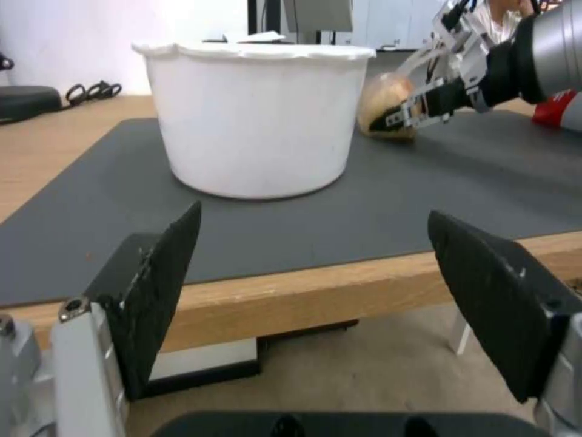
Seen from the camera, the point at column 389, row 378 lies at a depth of 1.075 meters.
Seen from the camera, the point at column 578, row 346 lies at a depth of 0.068 meters.
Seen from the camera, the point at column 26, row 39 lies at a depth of 0.622 meters.
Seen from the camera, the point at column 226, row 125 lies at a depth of 0.218 meters.
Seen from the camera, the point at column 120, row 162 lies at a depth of 0.314 meters.
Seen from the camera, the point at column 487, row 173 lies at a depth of 0.332 meters.
